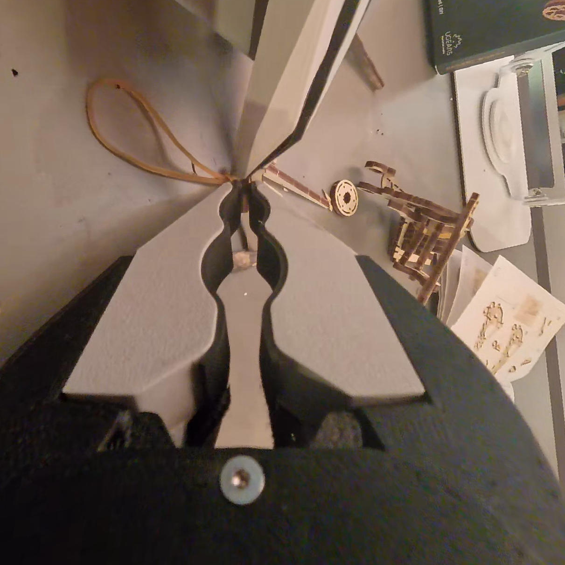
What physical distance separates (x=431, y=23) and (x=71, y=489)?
34.9cm

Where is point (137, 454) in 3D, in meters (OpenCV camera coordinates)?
(-0.021, 0.023, 0.055)

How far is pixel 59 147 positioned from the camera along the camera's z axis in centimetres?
11.1

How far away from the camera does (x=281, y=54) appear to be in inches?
3.88

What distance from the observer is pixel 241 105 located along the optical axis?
0.528 feet

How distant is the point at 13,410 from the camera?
61 mm

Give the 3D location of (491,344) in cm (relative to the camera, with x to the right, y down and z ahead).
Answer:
(15.7, 4.1, 31.9)

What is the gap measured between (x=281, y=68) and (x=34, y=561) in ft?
0.369

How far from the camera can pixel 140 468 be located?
0.176 ft

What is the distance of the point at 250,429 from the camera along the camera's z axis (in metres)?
0.175

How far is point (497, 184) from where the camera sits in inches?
14.70

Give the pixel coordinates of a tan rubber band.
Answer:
(128, 132)

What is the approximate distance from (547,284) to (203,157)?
1.623ft

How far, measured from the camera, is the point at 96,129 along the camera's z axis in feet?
0.383

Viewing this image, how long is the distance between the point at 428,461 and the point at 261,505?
0.085 feet
